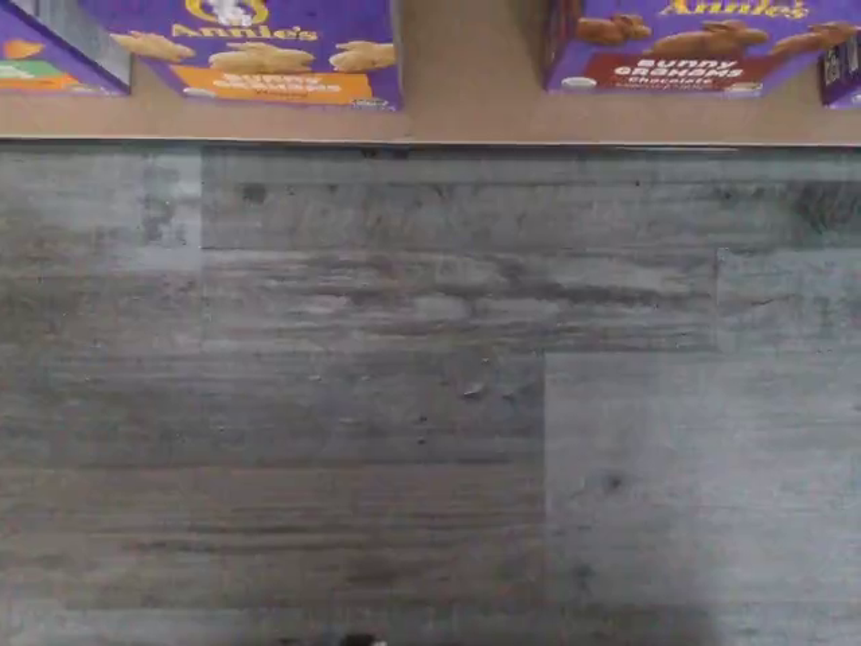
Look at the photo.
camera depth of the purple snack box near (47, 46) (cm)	41
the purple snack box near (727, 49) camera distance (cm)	43
